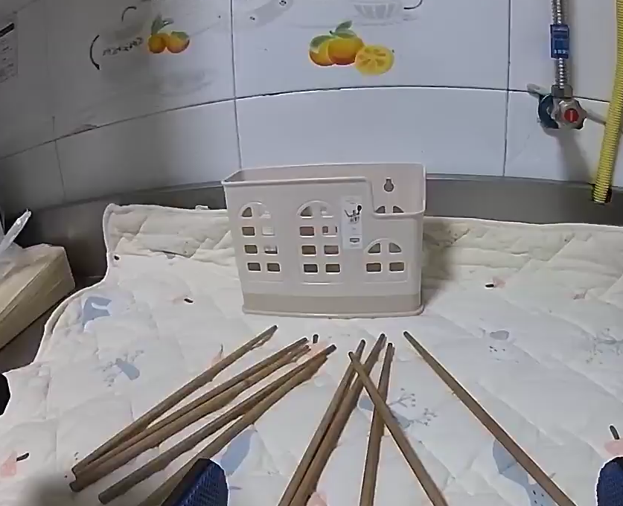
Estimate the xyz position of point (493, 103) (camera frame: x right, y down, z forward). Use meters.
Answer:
(0.203, -0.183, 0.490)

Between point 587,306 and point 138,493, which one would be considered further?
point 587,306

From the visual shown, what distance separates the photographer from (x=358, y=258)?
437 mm

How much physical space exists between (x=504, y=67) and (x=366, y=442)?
43.3 cm

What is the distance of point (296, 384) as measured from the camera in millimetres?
364

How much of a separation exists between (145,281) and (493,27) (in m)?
0.53

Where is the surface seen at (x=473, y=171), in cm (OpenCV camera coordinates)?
(19.1, -10.4, 52.7)

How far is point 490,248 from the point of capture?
50.8 centimetres

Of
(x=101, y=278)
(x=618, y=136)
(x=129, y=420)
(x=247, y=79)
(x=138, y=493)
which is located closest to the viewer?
(x=138, y=493)

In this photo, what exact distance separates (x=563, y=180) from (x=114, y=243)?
610 mm

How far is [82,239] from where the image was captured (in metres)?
0.67

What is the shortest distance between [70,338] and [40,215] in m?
0.32

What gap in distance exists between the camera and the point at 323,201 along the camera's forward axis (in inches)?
16.56

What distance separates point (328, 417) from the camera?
1.038ft

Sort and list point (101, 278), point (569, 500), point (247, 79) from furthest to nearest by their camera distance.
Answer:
point (101, 278)
point (247, 79)
point (569, 500)

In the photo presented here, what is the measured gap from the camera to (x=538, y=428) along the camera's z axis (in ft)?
0.91

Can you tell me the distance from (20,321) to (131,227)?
0.21 m

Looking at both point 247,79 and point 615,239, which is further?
point 247,79

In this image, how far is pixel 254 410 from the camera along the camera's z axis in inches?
13.20

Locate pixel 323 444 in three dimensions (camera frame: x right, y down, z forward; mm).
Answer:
(5, 128, 291)

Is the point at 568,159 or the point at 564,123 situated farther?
the point at 568,159

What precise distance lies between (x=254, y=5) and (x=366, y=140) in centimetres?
23.0

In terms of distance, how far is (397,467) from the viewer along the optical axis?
0.27 m
